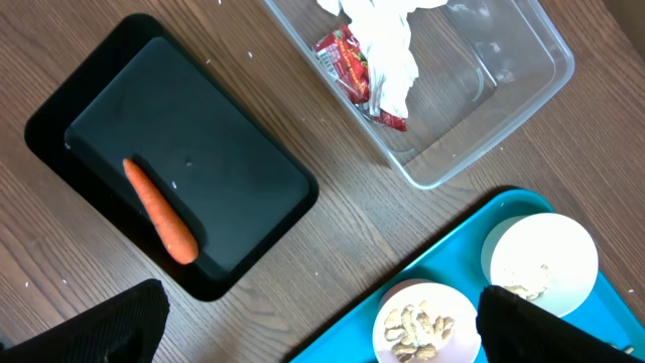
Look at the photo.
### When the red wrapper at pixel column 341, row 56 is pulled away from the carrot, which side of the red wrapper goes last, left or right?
left

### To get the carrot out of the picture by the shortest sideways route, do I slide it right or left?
left

